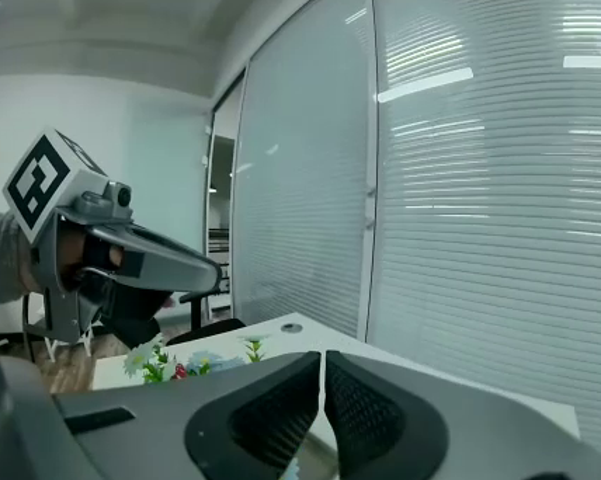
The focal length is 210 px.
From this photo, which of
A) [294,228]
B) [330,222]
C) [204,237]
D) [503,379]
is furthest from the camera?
[204,237]

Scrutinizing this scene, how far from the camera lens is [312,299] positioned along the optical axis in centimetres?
82.0

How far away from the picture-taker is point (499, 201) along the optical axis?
34.6 cm

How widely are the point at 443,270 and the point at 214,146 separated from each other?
96.31 inches

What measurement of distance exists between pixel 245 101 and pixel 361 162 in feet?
3.927

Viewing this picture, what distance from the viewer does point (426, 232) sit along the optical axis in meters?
0.488

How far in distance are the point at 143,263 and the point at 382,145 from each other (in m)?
0.643

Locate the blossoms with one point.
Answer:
(164, 362)

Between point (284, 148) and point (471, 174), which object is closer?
point (471, 174)

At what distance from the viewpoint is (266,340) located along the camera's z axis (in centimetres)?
54.4

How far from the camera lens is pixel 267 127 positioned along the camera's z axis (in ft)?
3.626

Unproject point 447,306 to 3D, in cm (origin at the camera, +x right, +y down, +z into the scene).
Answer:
(36.2, 16.5, 43.8)

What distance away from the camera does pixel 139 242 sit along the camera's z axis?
0.141m

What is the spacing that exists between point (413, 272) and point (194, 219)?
2.187 metres

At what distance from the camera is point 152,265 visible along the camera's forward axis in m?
0.139

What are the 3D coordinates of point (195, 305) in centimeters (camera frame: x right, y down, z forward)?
(-62.0, 37.4, 116.9)

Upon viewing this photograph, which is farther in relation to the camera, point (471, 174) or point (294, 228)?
point (294, 228)

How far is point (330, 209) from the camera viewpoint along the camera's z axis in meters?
0.741
